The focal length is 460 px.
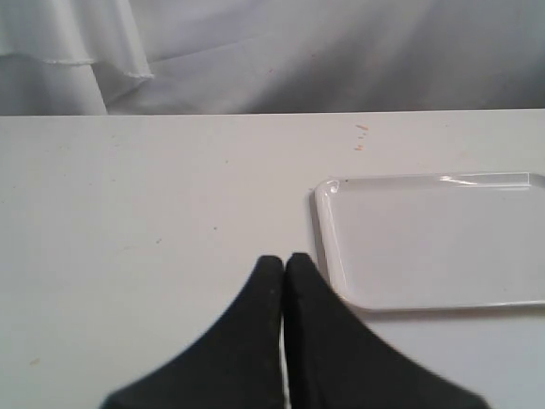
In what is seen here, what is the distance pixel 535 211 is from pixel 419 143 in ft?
0.583

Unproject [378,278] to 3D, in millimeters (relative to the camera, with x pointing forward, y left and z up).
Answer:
(393, -89, -62)

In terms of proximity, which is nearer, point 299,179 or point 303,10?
point 299,179

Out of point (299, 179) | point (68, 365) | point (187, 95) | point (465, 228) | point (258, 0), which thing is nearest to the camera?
point (68, 365)

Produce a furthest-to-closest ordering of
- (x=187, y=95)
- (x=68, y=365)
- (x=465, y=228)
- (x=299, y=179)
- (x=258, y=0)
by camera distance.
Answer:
1. (x=187, y=95)
2. (x=258, y=0)
3. (x=299, y=179)
4. (x=465, y=228)
5. (x=68, y=365)

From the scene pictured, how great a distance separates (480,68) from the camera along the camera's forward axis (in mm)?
794

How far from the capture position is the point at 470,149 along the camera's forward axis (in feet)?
1.918

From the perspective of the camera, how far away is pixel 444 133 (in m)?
0.626

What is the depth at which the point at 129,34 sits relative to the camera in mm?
753

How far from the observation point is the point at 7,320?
37.5 cm

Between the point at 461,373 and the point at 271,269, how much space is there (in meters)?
0.264

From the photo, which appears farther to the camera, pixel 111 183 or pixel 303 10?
pixel 303 10

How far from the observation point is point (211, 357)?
0.231ft

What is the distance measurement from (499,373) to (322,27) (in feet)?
2.001

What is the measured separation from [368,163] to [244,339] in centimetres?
50.6

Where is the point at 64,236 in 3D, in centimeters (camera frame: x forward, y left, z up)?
(46.0, 20.3, -3.1)

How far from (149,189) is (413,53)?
518 mm

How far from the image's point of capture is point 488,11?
0.745 m

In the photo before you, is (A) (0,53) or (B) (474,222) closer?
(B) (474,222)

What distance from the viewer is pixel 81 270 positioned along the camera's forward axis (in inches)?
16.48

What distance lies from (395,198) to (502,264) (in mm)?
126

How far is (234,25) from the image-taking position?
77.0 cm

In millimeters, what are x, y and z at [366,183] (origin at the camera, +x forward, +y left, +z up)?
(513, -105, 23)
